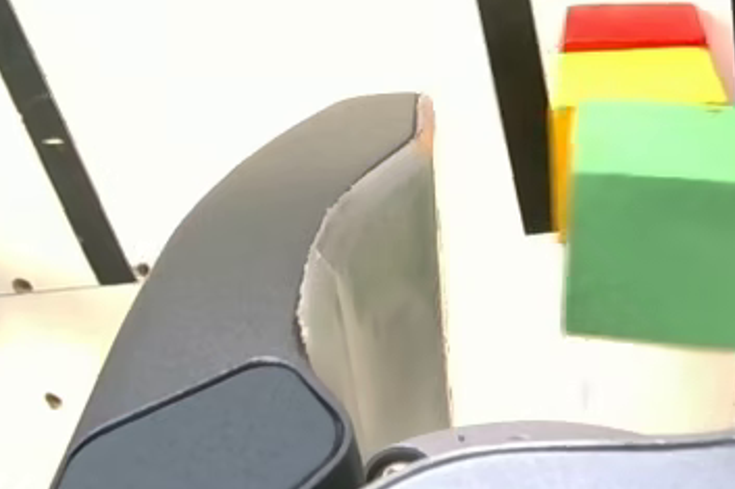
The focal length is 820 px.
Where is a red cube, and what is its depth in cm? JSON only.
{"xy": [634, 26], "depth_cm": 23.6}
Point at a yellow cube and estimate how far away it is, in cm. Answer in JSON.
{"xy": [629, 78], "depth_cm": 20.5}
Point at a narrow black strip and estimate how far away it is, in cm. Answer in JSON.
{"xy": [32, 109], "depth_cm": 32.0}
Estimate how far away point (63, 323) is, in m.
0.37
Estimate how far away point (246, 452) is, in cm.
6.6
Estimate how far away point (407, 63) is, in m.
0.28
